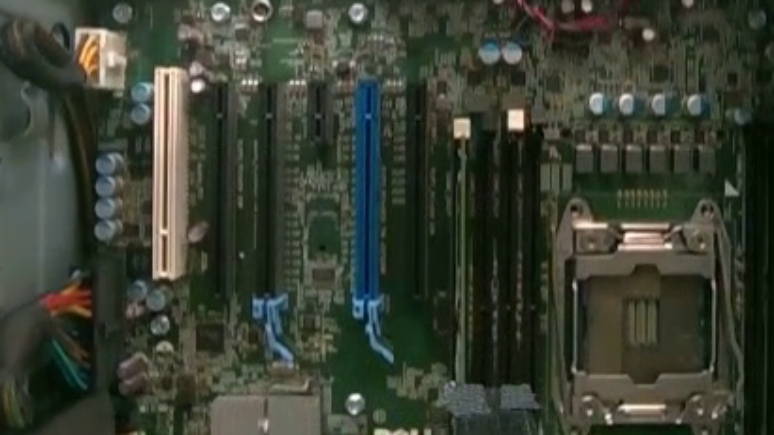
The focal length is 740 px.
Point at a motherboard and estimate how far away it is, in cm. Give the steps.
Position in the image: (388, 200)
Edge pixels: (119, 261), (769, 207)
Size in the image = √((769 − 119)² + (261 − 207)²) = 652 px
Actual size ≈ 27.9 cm
Depth = focal length × actual size / size in the image = 740 × 27.9 / 652 = 31.7 cm
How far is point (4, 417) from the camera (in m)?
0.24
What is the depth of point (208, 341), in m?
0.32
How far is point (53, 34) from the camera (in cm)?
29.8
